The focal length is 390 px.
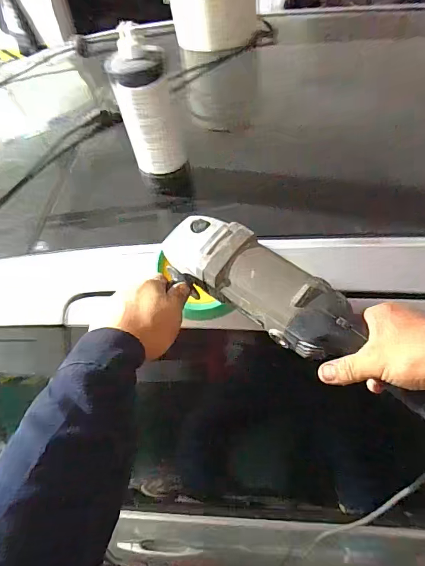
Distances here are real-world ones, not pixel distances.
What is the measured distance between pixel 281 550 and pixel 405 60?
6.430 feet

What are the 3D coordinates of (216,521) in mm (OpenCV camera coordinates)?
(14, 766, 1257)

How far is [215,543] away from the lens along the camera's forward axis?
5.785ft

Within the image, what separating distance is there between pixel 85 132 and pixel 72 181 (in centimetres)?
13.9

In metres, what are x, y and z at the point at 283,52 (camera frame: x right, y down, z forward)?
(0.213, -0.691, 1.175)

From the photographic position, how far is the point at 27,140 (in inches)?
88.35

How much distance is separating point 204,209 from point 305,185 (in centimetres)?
19.8

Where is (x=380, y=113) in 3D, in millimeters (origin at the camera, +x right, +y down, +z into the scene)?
(461, -467, 1078)

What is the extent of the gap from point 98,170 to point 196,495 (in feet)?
3.40

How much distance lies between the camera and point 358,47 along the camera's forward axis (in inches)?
42.49

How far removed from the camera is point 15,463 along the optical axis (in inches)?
11.03

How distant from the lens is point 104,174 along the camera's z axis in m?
0.87

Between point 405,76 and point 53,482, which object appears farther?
point 405,76

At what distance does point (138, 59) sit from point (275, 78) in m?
0.80

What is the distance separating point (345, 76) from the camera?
44.25 inches

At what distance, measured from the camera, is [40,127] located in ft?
7.35

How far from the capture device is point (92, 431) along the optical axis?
32.7 cm

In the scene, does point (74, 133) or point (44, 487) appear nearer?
point (44, 487)

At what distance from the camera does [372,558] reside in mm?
1743

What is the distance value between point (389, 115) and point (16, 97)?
6.398ft

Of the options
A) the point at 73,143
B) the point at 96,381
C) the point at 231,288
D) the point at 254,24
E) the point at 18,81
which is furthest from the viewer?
the point at 18,81

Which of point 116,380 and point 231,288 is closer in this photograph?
point 116,380

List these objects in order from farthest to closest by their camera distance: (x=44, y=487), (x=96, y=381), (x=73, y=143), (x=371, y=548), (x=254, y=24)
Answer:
(x=371, y=548), (x=254, y=24), (x=73, y=143), (x=96, y=381), (x=44, y=487)
